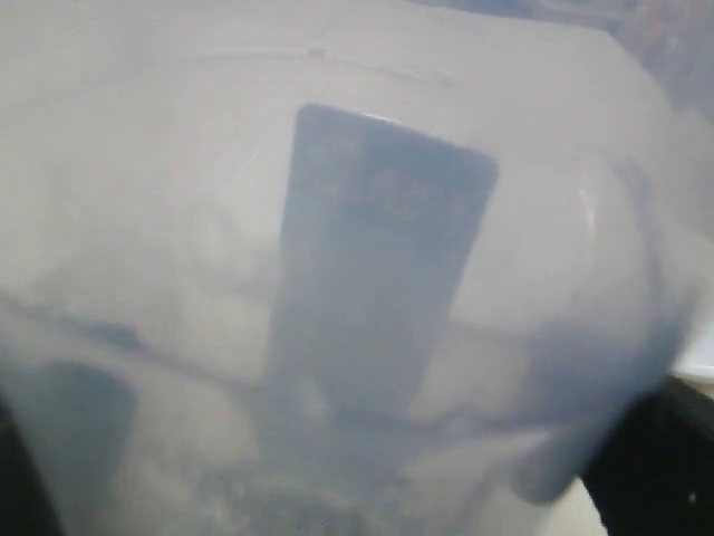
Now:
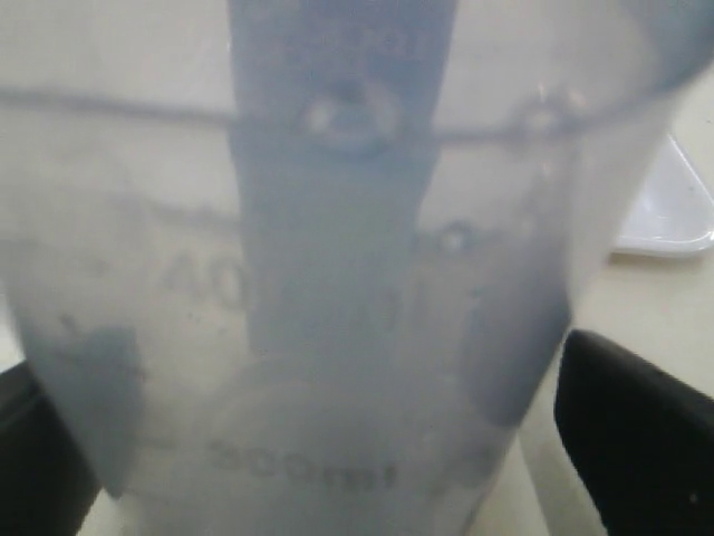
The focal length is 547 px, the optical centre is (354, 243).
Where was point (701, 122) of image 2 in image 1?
out of view
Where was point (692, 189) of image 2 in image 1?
out of view
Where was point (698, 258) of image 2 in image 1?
out of view
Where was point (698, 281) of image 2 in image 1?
out of view
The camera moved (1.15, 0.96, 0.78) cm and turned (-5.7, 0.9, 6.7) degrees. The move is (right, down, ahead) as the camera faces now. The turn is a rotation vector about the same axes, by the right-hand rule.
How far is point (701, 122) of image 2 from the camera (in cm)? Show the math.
Same point in image 1: out of view, so can't triangulate
Estimated depth ≈ 28.3 cm
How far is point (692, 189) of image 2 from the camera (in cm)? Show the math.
Same point in image 1: out of view, so can't triangulate
Estimated depth ≈ 23.2 cm
